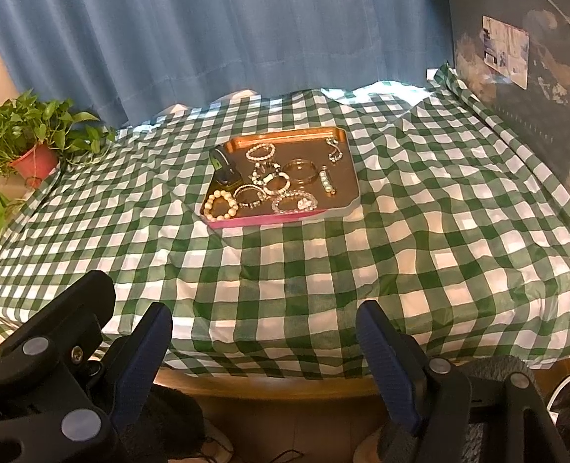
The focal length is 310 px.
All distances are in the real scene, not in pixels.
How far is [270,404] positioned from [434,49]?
103.7cm

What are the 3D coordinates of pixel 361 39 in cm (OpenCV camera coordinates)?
(18.8, -44.6, 59.7)

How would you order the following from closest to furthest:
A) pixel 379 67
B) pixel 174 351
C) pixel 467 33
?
pixel 174 351 < pixel 467 33 < pixel 379 67

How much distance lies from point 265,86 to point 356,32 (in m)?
0.273

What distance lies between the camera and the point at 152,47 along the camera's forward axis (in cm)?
66.2

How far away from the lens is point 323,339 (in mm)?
322

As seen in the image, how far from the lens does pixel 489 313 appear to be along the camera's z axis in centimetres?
29.3

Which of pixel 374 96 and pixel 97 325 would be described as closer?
pixel 97 325

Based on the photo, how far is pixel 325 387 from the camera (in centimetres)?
65.8

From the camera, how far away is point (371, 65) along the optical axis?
64.5 centimetres

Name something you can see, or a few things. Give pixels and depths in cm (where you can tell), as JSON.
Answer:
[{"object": "sparkly bracelet", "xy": [294, 201]}, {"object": "large dark storage bin", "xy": [553, 62]}, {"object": "shallow pink-rimmed tray", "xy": [352, 190], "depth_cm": 47.0}, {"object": "small dark box", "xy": [225, 169], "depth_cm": 50.9}, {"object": "gold bangle", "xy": [301, 172]}, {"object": "potted green plant", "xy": [28, 143], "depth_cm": 60.4}]

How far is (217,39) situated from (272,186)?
1.559 feet

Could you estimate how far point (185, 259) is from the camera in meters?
0.426

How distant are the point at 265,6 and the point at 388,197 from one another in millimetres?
513

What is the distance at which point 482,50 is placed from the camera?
1.516 ft

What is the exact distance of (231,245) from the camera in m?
0.434

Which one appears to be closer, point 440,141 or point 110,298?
point 110,298

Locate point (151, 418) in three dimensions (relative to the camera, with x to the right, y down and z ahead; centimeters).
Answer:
(-20.3, 29.7, 37.8)
